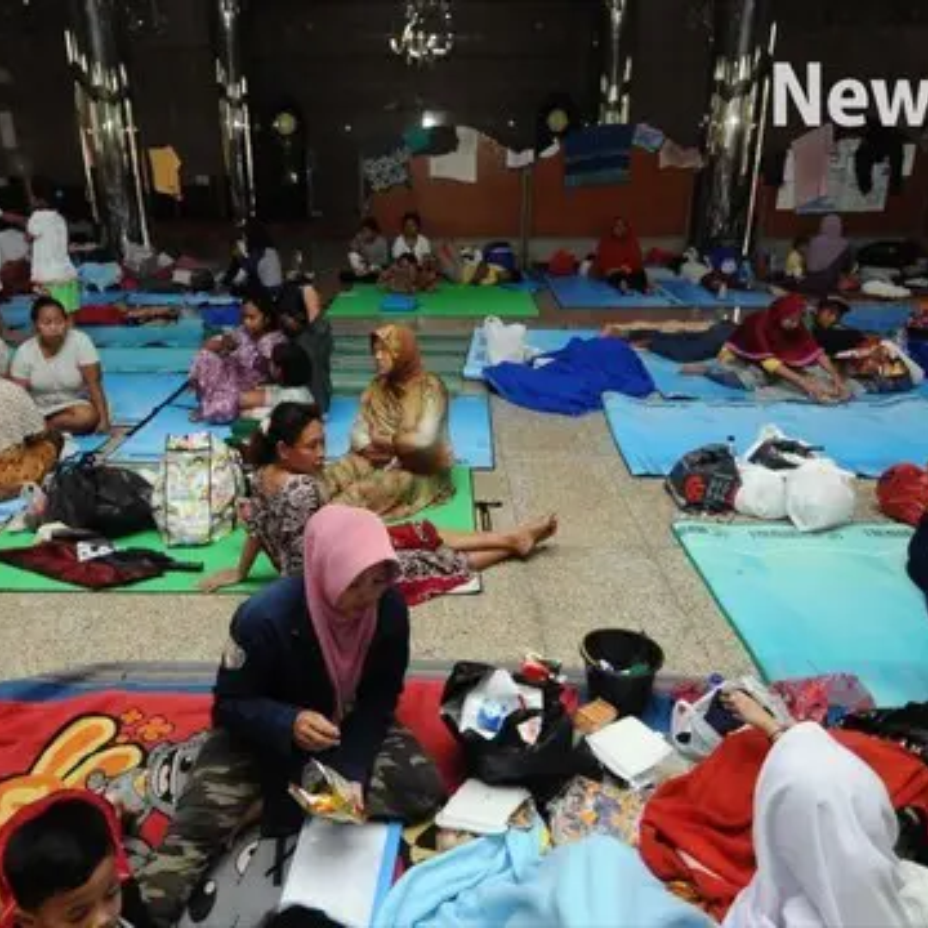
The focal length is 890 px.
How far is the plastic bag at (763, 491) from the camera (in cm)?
485.5
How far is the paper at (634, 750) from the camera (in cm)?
298.2
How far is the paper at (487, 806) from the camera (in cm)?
274.8
